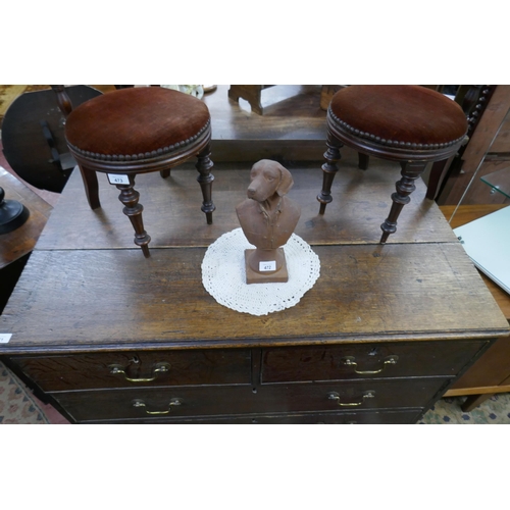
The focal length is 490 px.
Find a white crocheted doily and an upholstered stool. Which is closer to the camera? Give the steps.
White crocheted doily: at (256, 294), depth ~ 109.0 cm
Upholstered stool: at (141, 144), depth ~ 98.4 cm
Depths: 98.4 < 109.0
Answer: upholstered stool
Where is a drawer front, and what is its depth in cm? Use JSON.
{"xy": [248, 400], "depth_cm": 122.9}
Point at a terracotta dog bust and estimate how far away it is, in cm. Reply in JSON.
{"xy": [267, 220], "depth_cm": 98.7}
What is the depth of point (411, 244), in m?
1.213
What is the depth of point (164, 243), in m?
1.208
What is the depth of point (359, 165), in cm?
141.9
